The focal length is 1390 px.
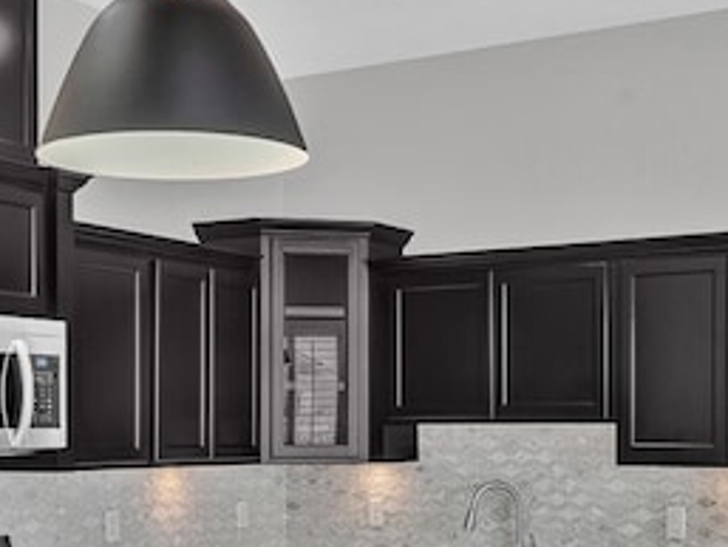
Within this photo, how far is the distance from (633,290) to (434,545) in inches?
56.4

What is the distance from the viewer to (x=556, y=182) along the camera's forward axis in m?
5.64

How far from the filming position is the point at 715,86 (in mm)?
5311

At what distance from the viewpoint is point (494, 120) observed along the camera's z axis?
578 cm

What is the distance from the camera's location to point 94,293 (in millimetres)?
4713

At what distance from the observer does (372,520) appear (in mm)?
5899

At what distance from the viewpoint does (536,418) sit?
5.19 m

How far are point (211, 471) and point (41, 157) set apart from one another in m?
3.69

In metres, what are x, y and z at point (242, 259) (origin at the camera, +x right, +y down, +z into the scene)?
(-0.47, -0.05, 5.46)

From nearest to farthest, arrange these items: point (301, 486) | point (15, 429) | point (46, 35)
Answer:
1. point (15, 429)
2. point (46, 35)
3. point (301, 486)

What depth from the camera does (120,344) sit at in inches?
190

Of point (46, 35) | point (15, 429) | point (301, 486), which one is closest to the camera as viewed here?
point (15, 429)

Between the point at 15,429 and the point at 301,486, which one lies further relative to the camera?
the point at 301,486

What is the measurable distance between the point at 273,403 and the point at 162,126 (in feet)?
11.8

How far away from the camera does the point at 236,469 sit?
5.86 metres

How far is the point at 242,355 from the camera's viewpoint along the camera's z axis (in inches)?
214

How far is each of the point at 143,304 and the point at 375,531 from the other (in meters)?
1.59

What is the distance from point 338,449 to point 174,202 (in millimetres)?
1263

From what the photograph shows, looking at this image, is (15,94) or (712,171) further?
(712,171)

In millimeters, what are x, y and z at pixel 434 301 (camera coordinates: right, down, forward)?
(279, 114, 5500)

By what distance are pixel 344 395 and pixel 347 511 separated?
0.72m

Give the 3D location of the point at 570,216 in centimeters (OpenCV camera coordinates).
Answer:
(82, -22, 559)

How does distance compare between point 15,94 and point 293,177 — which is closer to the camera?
point 15,94
